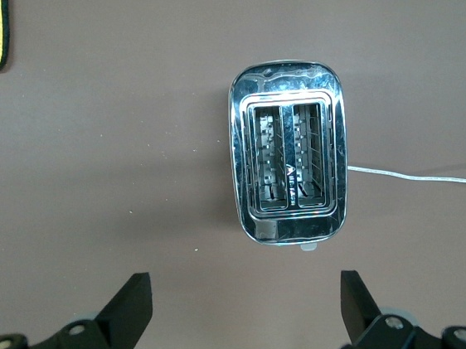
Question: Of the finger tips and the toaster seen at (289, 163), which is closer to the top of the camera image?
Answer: the toaster seen at (289, 163)

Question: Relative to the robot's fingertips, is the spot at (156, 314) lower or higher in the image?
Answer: lower

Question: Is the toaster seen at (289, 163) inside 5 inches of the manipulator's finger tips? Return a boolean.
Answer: false

